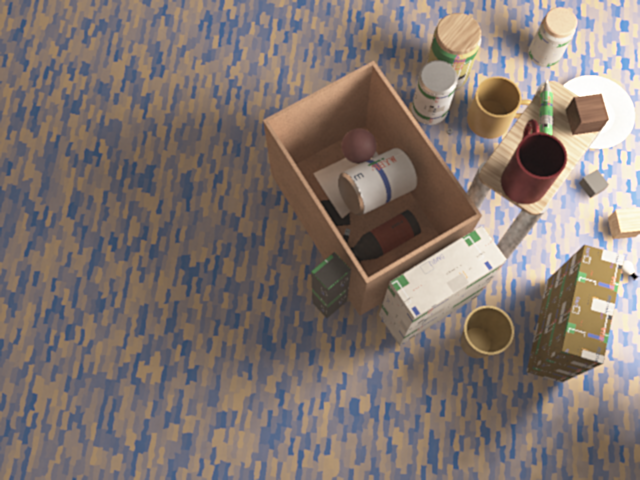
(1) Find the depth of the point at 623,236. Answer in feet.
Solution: 4.5 feet
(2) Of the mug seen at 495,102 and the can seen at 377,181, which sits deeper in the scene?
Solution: The mug
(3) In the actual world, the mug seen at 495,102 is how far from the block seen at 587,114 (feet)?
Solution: 1.1 feet
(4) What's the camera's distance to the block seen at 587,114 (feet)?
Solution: 3.7 feet
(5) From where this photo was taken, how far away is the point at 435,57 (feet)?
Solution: 4.6 feet
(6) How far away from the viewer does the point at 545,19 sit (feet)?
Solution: 4.6 feet
